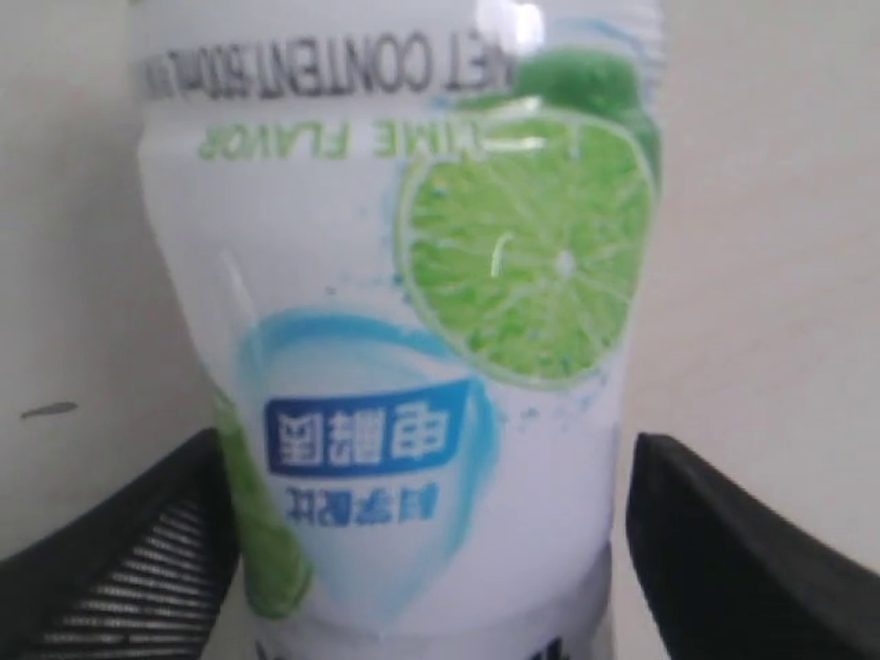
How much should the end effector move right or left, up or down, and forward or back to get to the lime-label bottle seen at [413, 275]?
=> Left by 0.4 cm / up by 5.0 cm / back by 3.5 cm.
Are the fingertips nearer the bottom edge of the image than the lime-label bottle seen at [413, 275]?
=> Yes.
